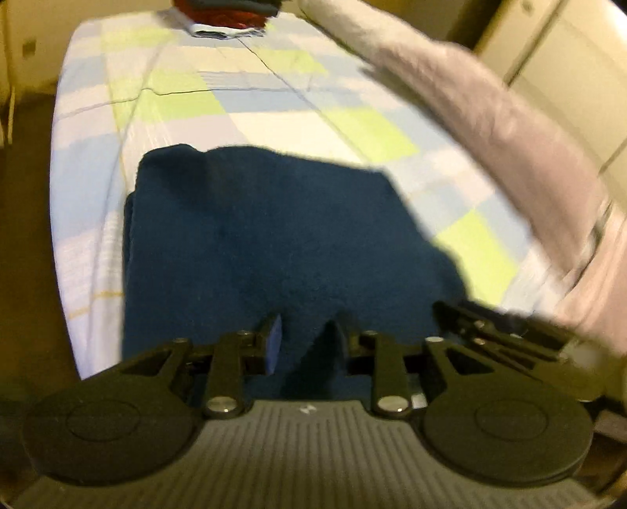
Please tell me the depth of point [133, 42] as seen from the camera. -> 0.380 m
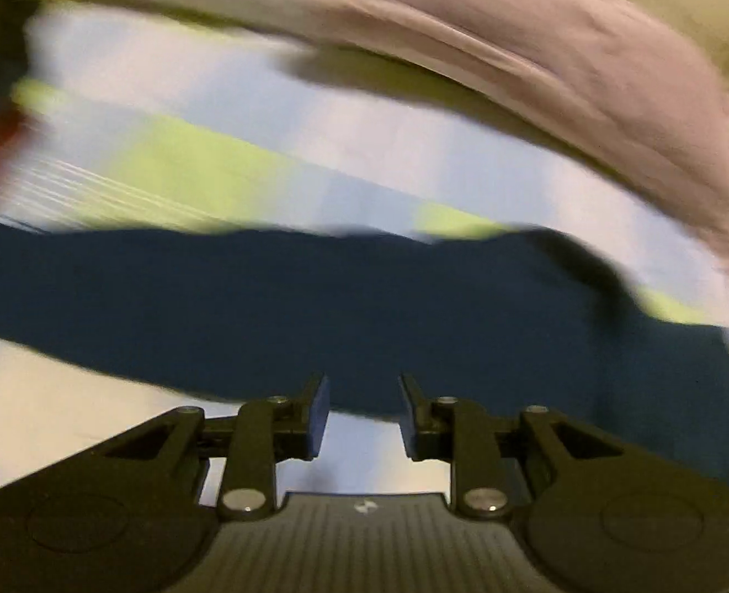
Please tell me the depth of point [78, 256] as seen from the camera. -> 0.256 m
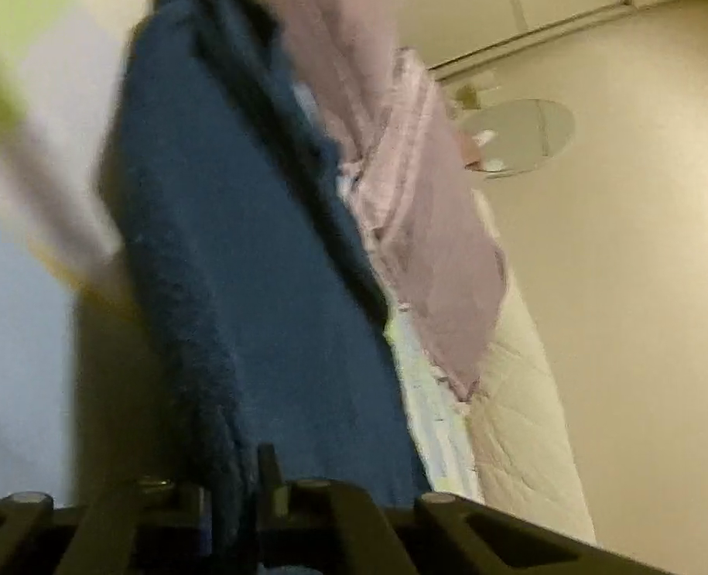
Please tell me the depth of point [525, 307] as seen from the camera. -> 1.747 m
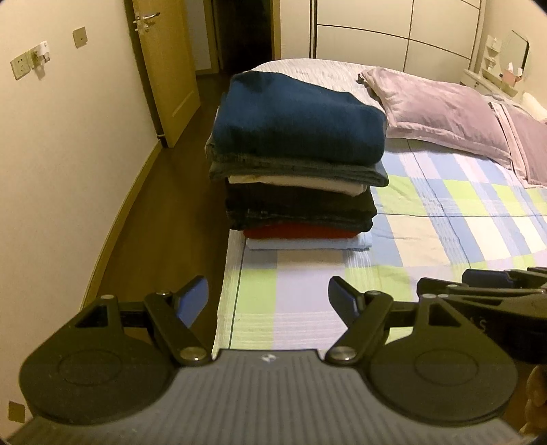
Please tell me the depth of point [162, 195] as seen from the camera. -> 1.504 m
